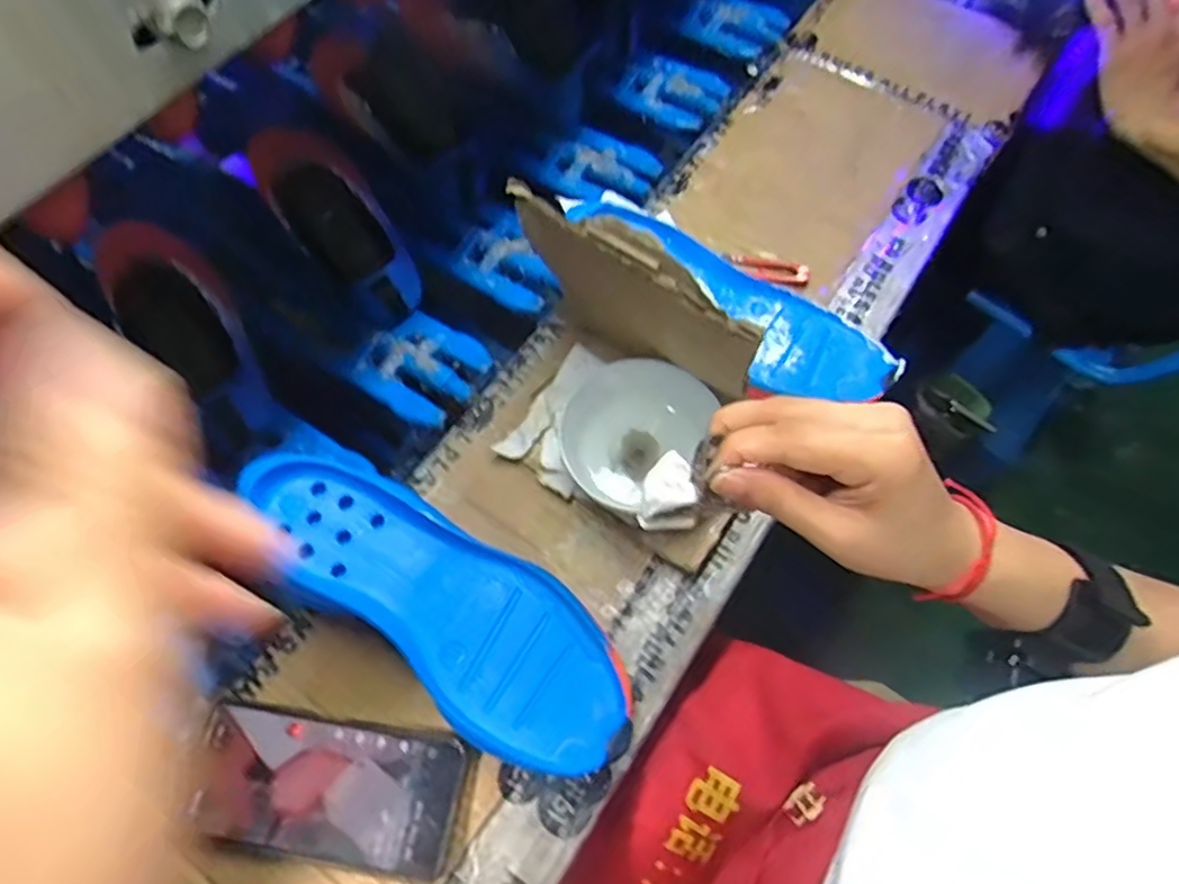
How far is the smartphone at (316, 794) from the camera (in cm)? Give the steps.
Edges: (207, 771), (456, 811)
Physical size across the view ≈ 15.0 cm
Size in the image = √((456 − 207)² + (811 − 771)²) = 252 px
Focal length ≈ 690 px
Distance = focal length × physical size ÷ size in the image = 690 × 15.0 ÷ 252 = 41.1 cm
